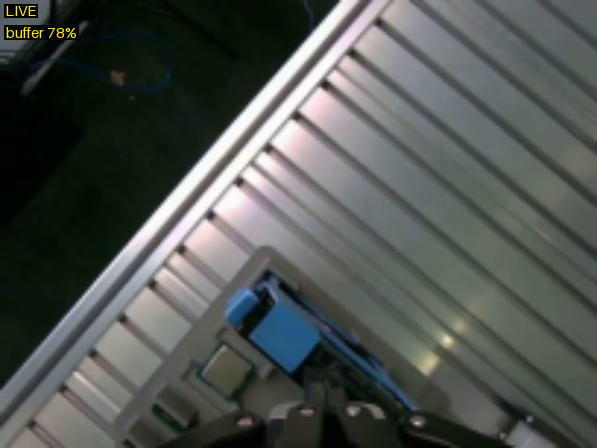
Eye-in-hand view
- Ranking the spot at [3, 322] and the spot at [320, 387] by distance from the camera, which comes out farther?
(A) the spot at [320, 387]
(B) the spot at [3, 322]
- B
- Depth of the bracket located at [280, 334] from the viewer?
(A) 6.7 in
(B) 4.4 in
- A
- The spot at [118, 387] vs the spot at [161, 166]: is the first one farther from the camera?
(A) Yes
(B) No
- B
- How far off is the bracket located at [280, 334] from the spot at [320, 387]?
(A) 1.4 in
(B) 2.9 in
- A
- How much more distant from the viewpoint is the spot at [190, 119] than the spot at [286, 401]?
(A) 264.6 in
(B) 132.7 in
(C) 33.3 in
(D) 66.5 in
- C
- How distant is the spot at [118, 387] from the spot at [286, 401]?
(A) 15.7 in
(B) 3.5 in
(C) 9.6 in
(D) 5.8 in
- D
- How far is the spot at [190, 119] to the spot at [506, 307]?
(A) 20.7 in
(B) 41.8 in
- B
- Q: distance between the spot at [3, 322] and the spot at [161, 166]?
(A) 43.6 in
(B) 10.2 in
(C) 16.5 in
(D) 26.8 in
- D
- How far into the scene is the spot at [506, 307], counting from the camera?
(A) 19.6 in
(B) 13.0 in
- B
